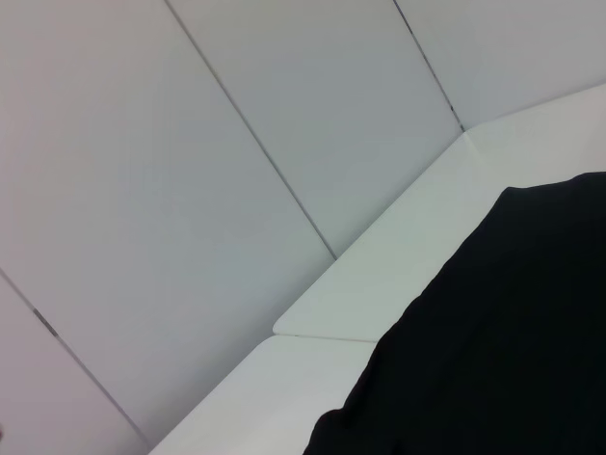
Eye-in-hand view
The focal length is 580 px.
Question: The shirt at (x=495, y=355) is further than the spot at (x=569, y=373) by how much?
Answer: Approximately 6.8 cm.

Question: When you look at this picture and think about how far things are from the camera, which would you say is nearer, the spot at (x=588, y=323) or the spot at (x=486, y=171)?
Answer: The spot at (x=588, y=323).

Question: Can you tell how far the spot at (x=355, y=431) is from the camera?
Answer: Approximately 52.1 cm.

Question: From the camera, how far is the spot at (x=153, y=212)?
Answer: Approximately 81.8 cm.

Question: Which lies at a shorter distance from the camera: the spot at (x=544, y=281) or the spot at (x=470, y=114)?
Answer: The spot at (x=544, y=281).

